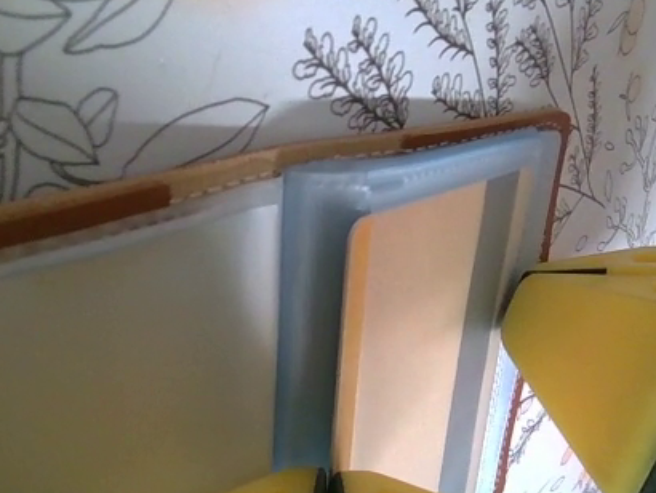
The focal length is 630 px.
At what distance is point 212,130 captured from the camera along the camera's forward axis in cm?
7.4

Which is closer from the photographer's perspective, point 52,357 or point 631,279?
point 52,357

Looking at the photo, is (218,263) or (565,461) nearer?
(218,263)

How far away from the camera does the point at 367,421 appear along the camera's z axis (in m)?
0.11

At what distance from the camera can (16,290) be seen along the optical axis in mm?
61

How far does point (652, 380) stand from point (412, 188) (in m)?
0.05

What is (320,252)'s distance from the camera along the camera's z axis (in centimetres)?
8.4

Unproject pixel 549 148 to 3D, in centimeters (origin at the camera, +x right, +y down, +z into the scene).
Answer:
(4.6, -2.0, 13.0)

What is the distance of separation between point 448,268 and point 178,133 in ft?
0.19

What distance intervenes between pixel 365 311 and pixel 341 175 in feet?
0.08

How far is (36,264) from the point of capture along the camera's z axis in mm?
62

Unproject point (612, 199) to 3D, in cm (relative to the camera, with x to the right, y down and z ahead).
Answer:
(7.9, -1.3, 17.5)

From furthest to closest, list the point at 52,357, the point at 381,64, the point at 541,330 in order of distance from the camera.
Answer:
the point at 541,330
the point at 381,64
the point at 52,357

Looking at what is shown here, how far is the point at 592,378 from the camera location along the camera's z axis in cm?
10.3

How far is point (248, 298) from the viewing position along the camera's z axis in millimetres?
83

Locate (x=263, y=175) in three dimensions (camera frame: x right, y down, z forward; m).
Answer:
(-0.008, -0.009, 0.081)

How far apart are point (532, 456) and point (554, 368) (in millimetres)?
100

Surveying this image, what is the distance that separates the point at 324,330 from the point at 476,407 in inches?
2.80

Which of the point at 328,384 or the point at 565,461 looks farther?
the point at 565,461

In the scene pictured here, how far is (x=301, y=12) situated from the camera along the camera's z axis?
0.08 metres

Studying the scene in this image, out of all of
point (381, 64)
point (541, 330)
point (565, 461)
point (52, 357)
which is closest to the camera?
point (52, 357)

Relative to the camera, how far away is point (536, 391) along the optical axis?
4.49 inches

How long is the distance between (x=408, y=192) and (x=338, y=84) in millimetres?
18
